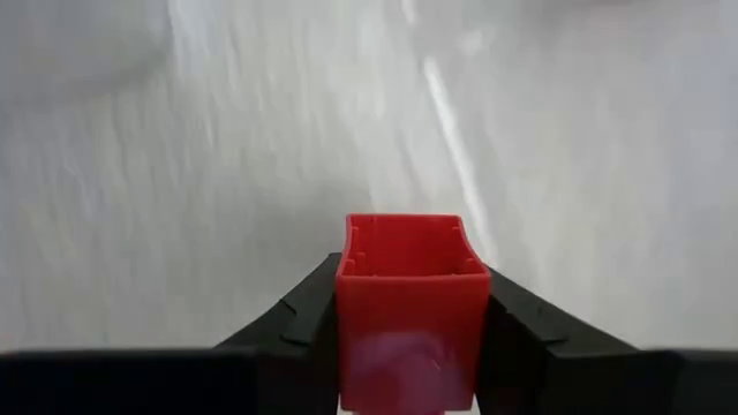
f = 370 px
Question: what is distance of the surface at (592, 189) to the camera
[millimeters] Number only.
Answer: 199

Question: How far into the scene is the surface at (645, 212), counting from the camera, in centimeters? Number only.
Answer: 20.1

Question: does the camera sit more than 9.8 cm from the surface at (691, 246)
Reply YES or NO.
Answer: YES

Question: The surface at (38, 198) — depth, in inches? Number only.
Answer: 7.0

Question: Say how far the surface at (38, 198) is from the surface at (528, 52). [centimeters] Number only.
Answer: 25.7

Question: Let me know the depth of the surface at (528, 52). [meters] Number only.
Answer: 0.196

